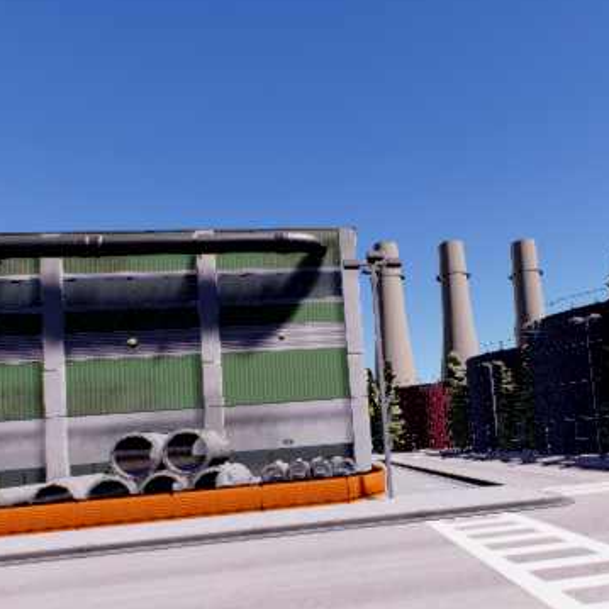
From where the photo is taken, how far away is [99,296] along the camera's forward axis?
32588 millimetres

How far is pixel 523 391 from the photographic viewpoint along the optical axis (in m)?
55.9

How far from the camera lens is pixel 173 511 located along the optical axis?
67.5ft

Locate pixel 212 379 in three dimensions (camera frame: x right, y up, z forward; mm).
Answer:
(-4853, -4362, 30957)

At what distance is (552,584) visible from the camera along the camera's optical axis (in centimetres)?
793

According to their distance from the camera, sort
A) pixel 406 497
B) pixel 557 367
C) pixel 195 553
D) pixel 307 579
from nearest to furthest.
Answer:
pixel 307 579, pixel 195 553, pixel 406 497, pixel 557 367

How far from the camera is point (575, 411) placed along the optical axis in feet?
136

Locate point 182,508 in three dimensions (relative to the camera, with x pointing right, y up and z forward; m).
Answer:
(-4.54, -7.81, 20.60)

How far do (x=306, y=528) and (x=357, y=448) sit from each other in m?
13.9

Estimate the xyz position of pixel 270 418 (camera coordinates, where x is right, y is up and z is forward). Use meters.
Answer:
(-1.78, -6.54, 30.54)

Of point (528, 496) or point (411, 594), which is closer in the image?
point (411, 594)

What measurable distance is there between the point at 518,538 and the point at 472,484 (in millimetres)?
15801

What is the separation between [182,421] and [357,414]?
955 cm

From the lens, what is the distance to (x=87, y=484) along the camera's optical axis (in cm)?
2581

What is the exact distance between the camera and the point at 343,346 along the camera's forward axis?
3151 cm

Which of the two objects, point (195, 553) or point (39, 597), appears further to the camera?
point (195, 553)

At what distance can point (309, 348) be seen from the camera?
31.5m

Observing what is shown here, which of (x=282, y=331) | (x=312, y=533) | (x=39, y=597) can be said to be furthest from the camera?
(x=282, y=331)

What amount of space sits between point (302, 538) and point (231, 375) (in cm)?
1677

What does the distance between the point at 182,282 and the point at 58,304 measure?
6.39m

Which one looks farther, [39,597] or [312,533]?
[312,533]

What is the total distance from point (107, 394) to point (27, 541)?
12851 millimetres

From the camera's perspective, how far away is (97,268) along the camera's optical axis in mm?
32856
